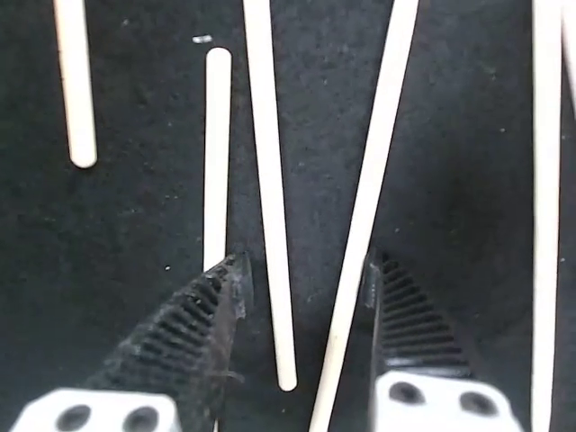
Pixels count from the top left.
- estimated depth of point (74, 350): 122 millimetres
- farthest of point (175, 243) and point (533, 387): Point (533, 387)
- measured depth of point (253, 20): 94 millimetres
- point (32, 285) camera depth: 114 millimetres
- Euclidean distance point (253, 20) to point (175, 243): 60 millimetres
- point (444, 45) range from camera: 99 millimetres
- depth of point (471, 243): 117 millimetres
